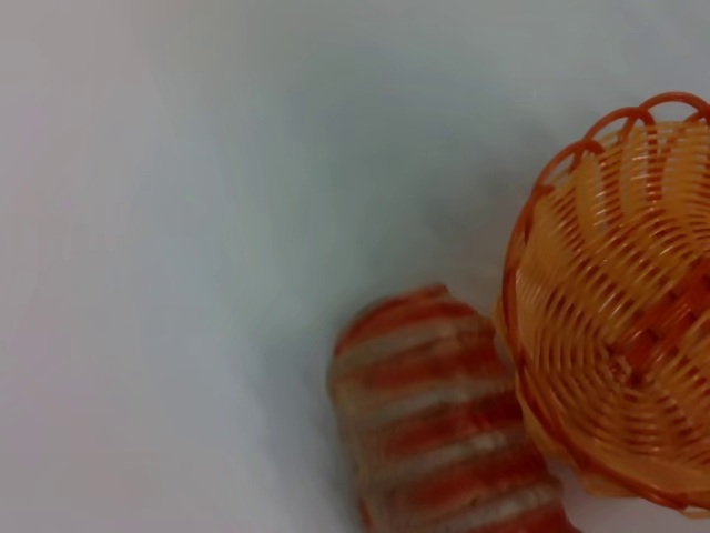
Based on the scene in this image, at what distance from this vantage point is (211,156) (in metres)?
0.255

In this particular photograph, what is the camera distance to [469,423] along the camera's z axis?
19.7cm

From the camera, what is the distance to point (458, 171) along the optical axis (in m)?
0.276

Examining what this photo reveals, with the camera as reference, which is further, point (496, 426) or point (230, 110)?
point (230, 110)

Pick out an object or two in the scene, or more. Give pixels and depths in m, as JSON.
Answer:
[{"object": "bread", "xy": [445, 432], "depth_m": 0.195}, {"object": "basket", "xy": [620, 333], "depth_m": 0.232}]

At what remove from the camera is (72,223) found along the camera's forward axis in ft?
0.766

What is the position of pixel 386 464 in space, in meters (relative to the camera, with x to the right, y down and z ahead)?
(0.011, 0.056, 0.196)

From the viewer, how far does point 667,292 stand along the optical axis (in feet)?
0.794

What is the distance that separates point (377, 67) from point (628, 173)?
11.0 centimetres

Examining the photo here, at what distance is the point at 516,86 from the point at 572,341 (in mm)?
127

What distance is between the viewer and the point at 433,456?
193 mm

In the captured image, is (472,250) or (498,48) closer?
(472,250)

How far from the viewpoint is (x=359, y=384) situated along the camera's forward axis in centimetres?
20.5

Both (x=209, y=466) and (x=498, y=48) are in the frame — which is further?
(x=498, y=48)

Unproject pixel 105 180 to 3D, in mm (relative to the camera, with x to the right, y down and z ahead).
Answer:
(-86, -32, 242)

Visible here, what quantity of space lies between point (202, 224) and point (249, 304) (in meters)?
0.035

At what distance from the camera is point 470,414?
199mm

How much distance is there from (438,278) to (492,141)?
0.070m
